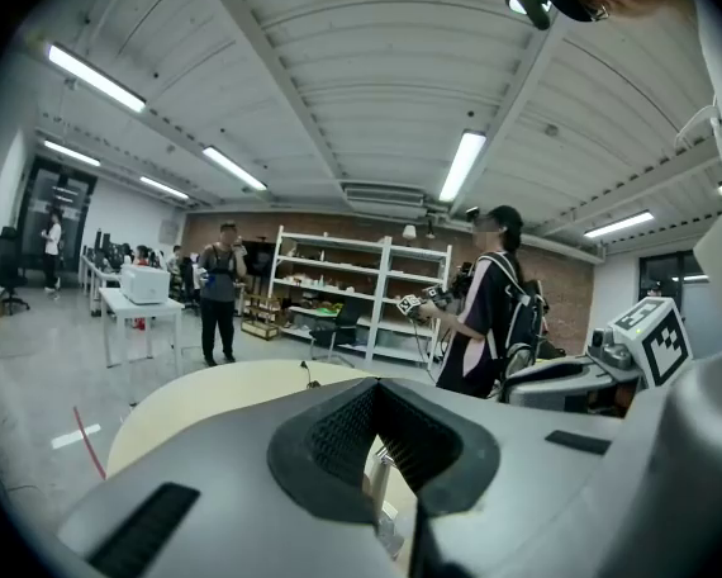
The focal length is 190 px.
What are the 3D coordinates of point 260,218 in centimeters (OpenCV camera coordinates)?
(-235.0, -161.9, 405.1)

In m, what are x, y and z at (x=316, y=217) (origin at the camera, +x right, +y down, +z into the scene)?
(-0.946, -1.486, 3.808)

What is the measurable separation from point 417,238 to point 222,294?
313.2 cm

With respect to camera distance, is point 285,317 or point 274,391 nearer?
point 274,391

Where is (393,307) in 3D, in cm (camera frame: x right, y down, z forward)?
(57.1, 32.8, 334.6)

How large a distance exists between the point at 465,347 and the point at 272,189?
4263mm

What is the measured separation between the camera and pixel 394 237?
350.7 cm

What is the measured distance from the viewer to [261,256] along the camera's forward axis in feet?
11.936

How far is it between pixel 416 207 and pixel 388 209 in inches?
20.88

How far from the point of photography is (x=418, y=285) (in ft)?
10.760

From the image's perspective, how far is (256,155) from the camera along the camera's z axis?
2.362 m

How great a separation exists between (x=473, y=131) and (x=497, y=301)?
4.794 ft

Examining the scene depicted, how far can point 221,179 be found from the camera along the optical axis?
9.984ft

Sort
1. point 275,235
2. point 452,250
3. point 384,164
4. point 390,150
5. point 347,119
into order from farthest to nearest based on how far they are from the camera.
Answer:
point 275,235 → point 452,250 → point 384,164 → point 390,150 → point 347,119

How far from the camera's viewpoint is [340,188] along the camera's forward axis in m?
2.870

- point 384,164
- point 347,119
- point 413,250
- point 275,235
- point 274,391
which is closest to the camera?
point 274,391

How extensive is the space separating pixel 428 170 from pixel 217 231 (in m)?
5.072

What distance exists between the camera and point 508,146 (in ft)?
4.565

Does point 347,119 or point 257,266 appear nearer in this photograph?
point 347,119

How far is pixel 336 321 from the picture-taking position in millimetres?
2631

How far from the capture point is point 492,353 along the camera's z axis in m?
0.631

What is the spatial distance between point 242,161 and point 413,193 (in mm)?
2815

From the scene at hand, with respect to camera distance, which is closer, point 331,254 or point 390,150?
point 390,150
